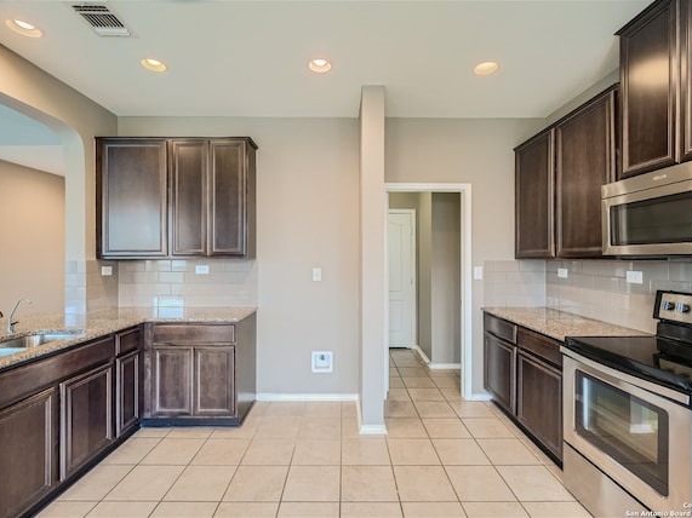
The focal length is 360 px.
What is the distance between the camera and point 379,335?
280 cm

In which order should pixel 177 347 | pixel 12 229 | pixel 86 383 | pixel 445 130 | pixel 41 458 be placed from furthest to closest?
pixel 12 229
pixel 445 130
pixel 177 347
pixel 86 383
pixel 41 458

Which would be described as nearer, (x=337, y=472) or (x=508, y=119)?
(x=337, y=472)

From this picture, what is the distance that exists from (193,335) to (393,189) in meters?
2.17

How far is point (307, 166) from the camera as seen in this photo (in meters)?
3.49

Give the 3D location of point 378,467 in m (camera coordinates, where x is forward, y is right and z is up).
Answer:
(2.37, 0.21, -1.36)

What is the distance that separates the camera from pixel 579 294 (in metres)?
2.98

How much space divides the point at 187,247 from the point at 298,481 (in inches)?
81.2

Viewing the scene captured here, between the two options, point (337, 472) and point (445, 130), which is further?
point (445, 130)

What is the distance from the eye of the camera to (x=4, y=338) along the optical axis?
2239 mm

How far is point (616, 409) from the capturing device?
69.5 inches

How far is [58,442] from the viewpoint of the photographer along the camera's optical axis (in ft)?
6.84

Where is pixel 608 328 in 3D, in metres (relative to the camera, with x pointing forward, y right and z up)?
(2.43, 1.78, -0.47)

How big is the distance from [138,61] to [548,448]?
381 centimetres

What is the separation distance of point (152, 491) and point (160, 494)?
66 mm

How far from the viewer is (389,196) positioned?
545 centimetres

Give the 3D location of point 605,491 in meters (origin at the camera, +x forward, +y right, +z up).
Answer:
(1.78, 1.28, -1.15)

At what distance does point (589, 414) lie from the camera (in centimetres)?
194

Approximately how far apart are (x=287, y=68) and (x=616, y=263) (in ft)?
8.98

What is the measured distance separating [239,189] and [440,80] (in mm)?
1848

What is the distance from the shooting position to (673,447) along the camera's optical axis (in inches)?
55.7

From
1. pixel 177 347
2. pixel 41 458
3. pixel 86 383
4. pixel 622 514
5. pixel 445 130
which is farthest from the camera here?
pixel 445 130

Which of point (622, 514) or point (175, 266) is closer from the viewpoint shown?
point (622, 514)
